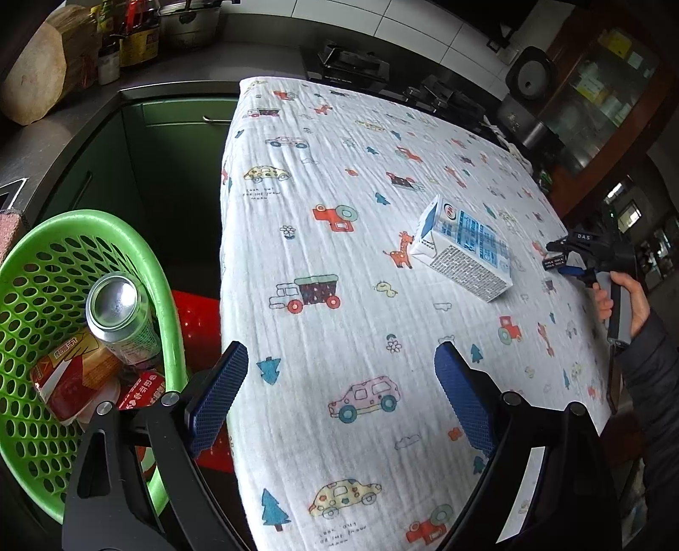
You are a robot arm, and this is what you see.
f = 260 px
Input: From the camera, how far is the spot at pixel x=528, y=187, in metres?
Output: 0.535 m
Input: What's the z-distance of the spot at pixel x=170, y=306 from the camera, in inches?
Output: 5.5 in
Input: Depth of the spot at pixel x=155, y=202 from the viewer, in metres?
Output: 0.594 m
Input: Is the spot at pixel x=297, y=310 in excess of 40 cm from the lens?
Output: no
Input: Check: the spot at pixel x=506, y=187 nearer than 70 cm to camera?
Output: yes
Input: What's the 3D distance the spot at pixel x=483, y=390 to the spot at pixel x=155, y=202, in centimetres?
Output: 81.8 cm
